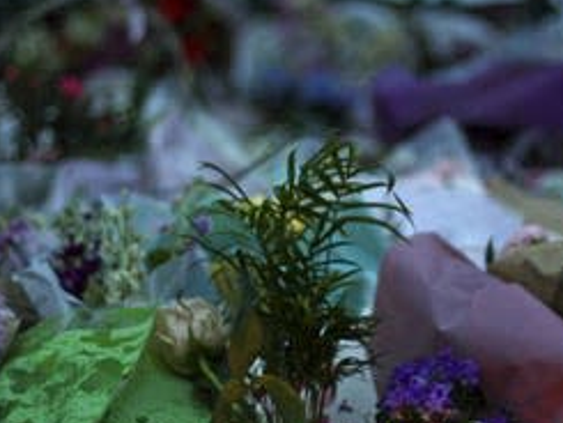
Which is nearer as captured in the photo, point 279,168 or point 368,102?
point 279,168

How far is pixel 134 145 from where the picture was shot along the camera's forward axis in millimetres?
3789

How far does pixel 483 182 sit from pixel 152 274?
124cm

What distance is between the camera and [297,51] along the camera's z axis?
17.7 feet

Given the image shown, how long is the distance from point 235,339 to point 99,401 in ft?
0.75

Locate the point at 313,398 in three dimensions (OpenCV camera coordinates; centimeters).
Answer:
(4, 25, 217)

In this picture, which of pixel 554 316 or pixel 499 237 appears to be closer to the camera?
pixel 554 316

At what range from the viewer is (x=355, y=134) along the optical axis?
4453 mm

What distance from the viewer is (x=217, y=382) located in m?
2.04

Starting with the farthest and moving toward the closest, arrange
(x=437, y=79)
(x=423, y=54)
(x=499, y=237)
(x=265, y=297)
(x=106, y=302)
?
(x=423, y=54)
(x=437, y=79)
(x=499, y=237)
(x=106, y=302)
(x=265, y=297)

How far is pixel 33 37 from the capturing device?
475 centimetres

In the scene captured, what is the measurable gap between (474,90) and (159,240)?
184cm

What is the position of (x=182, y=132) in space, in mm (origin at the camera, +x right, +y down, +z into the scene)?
(-226, -182, 3809)

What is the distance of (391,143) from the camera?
4344 millimetres

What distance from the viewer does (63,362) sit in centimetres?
215

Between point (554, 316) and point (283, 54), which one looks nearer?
point (554, 316)

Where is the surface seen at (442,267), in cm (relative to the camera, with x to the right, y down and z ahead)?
(23, 8, 240)

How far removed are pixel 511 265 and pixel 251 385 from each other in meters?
0.50

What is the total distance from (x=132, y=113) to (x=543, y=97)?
3.60ft

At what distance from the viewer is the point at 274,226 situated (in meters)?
2.18

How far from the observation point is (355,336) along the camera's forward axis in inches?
84.6

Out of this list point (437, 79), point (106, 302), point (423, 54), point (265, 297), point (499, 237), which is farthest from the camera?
point (423, 54)

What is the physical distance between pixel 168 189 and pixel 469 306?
1236 mm
